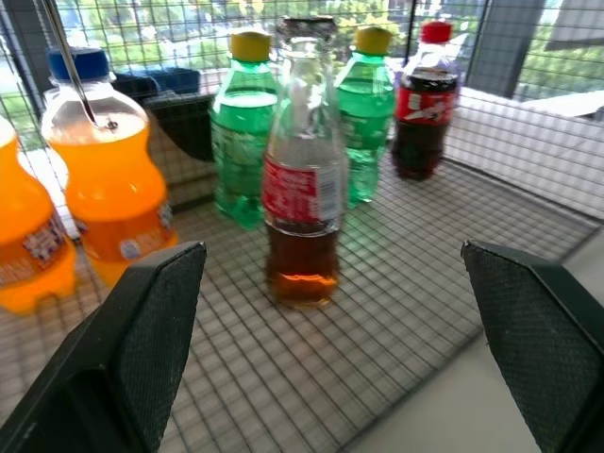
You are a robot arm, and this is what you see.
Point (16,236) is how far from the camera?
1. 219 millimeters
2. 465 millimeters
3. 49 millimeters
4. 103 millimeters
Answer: 1. 219 millimeters
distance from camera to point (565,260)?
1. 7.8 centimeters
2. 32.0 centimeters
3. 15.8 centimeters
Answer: 2. 32.0 centimeters
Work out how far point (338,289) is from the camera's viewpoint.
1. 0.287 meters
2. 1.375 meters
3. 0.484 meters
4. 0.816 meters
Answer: 1. 0.287 meters
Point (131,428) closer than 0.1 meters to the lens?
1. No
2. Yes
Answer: 2. Yes
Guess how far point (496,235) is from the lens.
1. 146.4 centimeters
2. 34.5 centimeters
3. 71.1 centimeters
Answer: 2. 34.5 centimeters
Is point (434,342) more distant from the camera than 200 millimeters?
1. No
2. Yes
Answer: 2. Yes
